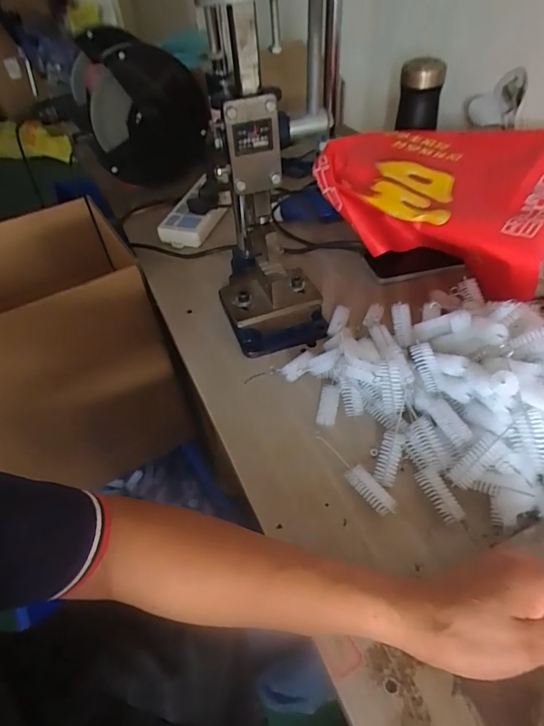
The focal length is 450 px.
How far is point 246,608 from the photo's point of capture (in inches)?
13.46

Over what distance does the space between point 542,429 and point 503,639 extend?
0.17 meters

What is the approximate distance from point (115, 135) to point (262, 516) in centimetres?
74.9

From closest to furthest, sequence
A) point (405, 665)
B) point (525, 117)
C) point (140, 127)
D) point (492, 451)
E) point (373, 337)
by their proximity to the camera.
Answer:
point (405, 665)
point (492, 451)
point (373, 337)
point (525, 117)
point (140, 127)

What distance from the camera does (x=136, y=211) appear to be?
88.0cm

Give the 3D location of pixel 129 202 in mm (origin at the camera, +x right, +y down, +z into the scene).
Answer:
(-281, -316, 890)

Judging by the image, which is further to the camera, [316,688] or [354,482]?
[316,688]

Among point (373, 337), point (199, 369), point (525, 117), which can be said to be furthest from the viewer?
point (525, 117)

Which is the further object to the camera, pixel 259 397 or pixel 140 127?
pixel 140 127

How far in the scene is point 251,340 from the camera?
0.57 meters

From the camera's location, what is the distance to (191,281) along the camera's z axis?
72.0cm

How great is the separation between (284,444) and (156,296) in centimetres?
33.6

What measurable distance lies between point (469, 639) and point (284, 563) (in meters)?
0.13

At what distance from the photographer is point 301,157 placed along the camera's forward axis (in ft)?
3.12

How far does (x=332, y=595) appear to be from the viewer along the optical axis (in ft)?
1.05

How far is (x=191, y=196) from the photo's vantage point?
2.741 ft

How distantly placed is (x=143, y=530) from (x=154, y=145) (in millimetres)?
775

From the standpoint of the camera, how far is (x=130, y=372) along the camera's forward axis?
77.8cm

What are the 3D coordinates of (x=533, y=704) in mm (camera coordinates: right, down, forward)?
(175, 229, 303)

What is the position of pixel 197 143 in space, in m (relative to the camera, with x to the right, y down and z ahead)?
(-0.148, -0.437, 0.898)

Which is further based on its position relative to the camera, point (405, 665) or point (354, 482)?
point (354, 482)

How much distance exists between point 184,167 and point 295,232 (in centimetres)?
30.5

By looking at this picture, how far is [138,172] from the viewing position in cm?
88.9
